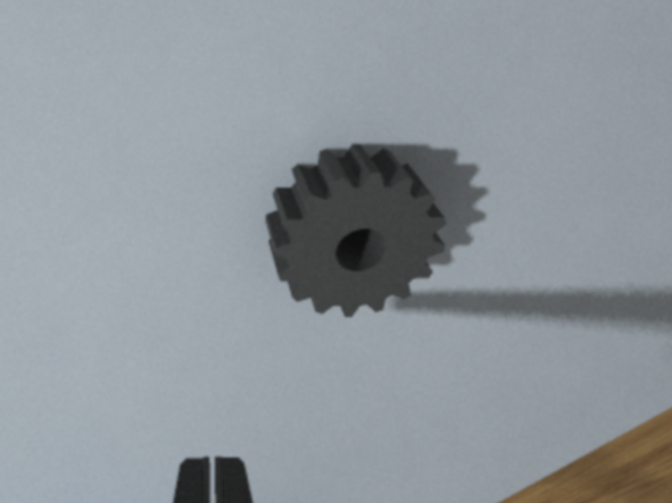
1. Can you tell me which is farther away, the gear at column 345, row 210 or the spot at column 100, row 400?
The spot at column 100, row 400 is more distant.
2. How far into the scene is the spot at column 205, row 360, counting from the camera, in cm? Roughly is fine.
Close to 17 centimetres.
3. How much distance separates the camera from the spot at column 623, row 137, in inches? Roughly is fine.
It's roughly 6 inches from the lens.
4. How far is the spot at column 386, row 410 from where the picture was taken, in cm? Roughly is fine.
About 20 centimetres from the camera.
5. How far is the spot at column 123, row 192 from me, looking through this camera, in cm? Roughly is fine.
The spot at column 123, row 192 sits about 13 centimetres away.
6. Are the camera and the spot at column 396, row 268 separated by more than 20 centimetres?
no
